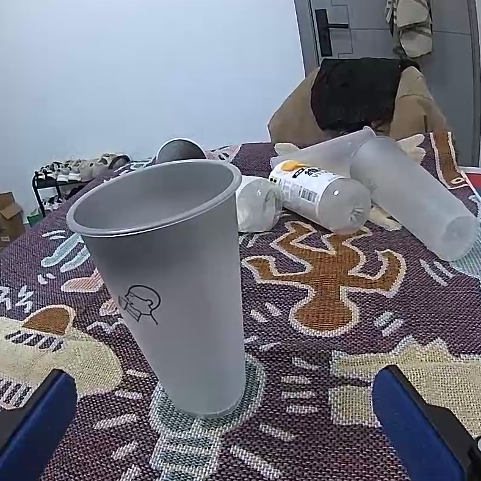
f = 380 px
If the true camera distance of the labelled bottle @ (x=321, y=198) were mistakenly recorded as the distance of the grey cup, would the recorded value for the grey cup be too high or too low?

Too high

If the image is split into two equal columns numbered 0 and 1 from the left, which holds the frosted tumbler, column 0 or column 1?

Column 1

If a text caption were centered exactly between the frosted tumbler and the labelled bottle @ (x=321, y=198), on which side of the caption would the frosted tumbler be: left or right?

Right

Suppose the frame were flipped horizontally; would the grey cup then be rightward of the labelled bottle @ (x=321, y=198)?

Yes

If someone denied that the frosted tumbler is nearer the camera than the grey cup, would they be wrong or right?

Right

